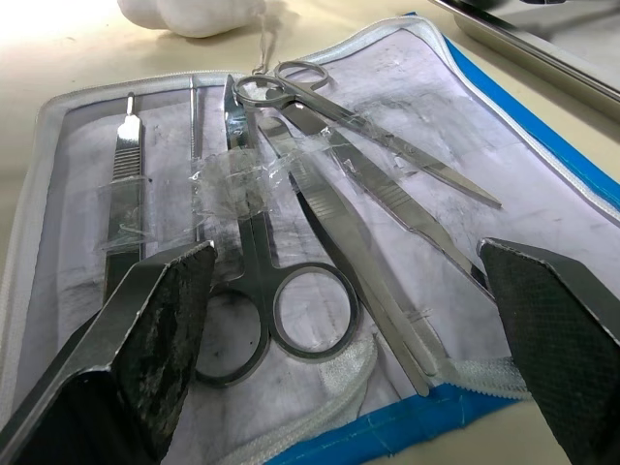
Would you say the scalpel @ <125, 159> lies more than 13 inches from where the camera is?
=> nope
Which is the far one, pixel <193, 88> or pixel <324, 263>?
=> pixel <193, 88>
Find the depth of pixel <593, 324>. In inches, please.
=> 2.3 inches
